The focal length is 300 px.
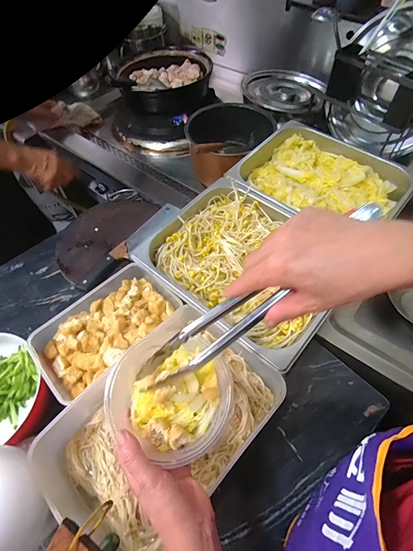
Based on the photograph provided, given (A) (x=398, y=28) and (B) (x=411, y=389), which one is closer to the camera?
(B) (x=411, y=389)

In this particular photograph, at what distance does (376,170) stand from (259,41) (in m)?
0.914

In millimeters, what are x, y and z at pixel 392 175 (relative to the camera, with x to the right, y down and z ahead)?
(399, -214, 653)

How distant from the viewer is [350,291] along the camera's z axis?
0.726 ft

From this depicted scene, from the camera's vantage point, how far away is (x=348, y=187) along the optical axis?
66.6 cm

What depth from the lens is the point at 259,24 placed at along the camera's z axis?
1.177 meters

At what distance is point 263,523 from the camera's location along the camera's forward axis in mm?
428

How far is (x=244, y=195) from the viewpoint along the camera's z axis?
60.9cm

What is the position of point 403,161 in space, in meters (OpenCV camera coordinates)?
(0.520, -0.300, 0.803)

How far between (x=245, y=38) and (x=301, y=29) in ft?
0.837

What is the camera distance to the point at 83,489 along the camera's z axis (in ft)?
1.437

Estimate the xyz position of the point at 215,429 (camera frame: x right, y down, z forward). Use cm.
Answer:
(1.0, 18.0, 35.8)

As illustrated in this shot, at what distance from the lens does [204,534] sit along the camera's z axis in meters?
0.285

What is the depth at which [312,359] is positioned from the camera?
564 mm

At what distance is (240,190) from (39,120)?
0.824 metres

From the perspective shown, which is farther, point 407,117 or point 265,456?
point 407,117

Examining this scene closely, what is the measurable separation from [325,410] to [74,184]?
1183 millimetres

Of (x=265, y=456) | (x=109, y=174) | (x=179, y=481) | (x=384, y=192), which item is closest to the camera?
(x=179, y=481)

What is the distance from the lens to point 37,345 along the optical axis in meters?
0.569

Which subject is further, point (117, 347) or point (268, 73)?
point (268, 73)

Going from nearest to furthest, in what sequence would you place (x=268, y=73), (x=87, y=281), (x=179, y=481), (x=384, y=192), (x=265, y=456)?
(x=179, y=481) → (x=265, y=456) → (x=87, y=281) → (x=384, y=192) → (x=268, y=73)

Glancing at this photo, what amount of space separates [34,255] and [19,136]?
0.579 meters

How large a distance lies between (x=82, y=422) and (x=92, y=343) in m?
0.125
